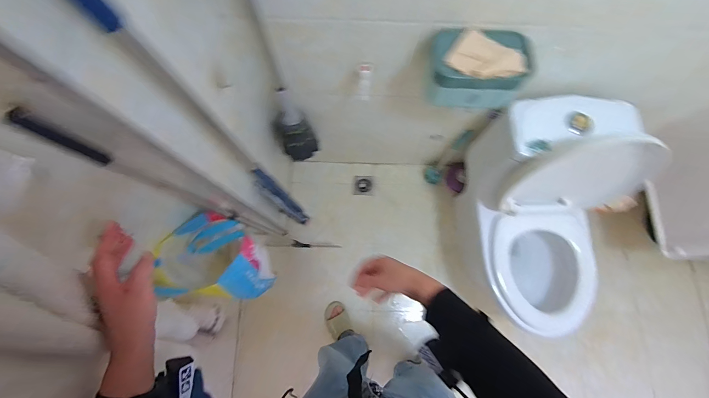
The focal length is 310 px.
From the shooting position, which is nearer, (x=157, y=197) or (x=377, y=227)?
(x=157, y=197)

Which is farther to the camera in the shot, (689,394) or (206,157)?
(689,394)

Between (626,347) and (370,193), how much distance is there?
1.43 meters

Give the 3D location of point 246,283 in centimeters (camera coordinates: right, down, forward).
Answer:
(-30.6, 23.9, 88.3)

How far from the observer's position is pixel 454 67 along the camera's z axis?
0.70 metres

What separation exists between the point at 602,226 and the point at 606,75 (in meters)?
1.06

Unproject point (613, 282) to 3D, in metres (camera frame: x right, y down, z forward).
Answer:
(1.269, 0.407, 1.523)

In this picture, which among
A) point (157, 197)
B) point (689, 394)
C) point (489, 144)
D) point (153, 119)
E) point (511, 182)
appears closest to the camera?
point (153, 119)

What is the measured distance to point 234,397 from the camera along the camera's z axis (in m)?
1.31

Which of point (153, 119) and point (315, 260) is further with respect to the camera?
point (315, 260)

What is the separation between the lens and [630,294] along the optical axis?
1.49 metres

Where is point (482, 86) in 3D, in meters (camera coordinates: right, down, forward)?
(0.296, -0.259, 0.719)

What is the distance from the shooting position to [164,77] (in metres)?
0.45

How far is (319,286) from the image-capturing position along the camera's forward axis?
1.49 meters

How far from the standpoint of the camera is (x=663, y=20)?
0.65 metres

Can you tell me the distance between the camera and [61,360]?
12.05 inches

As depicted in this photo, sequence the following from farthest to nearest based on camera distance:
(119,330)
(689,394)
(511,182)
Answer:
(689,394), (511,182), (119,330)

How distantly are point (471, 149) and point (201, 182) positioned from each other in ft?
3.14

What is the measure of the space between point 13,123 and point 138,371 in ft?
1.08

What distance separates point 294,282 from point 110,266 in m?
1.15

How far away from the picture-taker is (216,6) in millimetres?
623

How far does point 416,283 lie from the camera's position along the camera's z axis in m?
0.46

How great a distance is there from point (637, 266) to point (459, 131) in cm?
111.2
